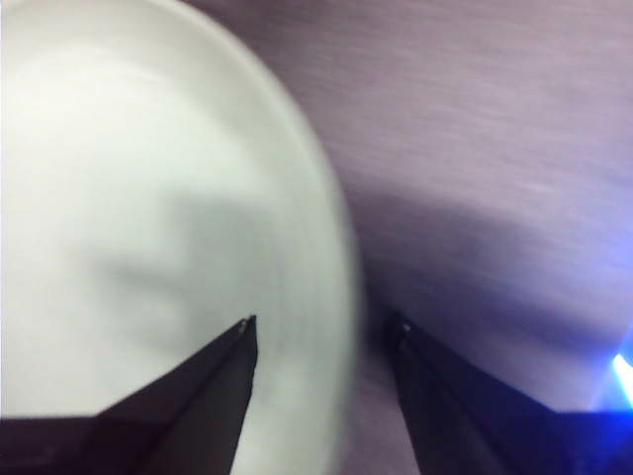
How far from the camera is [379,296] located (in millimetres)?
138

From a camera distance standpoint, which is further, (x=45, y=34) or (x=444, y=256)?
(x=45, y=34)

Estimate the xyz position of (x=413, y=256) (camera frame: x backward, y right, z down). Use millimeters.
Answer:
(-133, 27, 6)

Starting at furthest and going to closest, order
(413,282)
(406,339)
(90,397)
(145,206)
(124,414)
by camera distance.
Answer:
(90,397) > (145,206) > (413,282) > (406,339) > (124,414)

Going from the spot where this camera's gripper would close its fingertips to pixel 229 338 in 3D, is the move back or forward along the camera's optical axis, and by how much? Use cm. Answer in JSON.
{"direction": "back", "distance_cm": 2.0}

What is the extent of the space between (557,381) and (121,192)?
0.15m

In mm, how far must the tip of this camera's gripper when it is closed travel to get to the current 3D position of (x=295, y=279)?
18

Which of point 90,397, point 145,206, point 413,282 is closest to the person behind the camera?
point 413,282

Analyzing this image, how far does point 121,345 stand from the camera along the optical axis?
0.17 metres

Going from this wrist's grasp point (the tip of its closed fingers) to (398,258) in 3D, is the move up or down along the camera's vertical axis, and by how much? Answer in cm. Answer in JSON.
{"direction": "up", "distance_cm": 2.1}

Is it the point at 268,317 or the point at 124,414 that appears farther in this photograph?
the point at 268,317

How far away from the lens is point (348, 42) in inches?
5.24

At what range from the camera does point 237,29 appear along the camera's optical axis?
144 mm

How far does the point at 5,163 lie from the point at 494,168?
189 mm

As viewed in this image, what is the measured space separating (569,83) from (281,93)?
78 millimetres

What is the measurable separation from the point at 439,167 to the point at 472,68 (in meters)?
0.03

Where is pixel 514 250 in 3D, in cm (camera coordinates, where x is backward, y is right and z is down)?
(-12.4, 5.2, 0.3)

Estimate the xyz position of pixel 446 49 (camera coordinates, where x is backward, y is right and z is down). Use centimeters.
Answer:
(-12.4, 3.4, -5.2)

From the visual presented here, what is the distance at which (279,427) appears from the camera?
0.497 feet

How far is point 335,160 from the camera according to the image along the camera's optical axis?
0.453 feet

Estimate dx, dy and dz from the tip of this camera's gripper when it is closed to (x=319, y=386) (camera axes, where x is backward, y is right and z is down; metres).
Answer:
(-0.007, -0.001, 0.019)

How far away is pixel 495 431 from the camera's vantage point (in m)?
0.07

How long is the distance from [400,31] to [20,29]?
0.13 metres

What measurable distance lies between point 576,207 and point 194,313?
0.405 feet

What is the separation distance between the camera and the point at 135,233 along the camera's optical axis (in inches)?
6.43

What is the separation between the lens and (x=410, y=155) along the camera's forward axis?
0.430 ft

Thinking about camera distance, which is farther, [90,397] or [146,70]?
[90,397]
